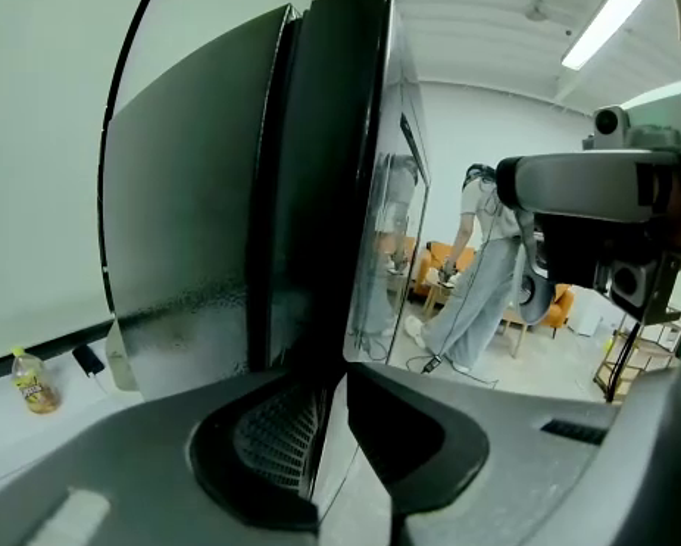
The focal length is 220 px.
| measured distance the surface at x=494, y=96 to the surface at x=456, y=80 | 1.8 ft. |
| measured distance the surface at x=486, y=362 to the surface at x=503, y=121 | 9.2 ft. |
| spatial distance the surface at x=440, y=83 to the surface at x=475, y=153 | 3.4 ft. |
| closest to lens, the surface at x=503, y=121 or the surface at x=486, y=362 | The surface at x=486, y=362. |
| the surface at x=440, y=83 camera range | 7.1 ft. |
| distance camera to the surface at x=453, y=177 | 8.1 ft. |
| distance camera to the surface at x=475, y=153 | 7.6 ft. |
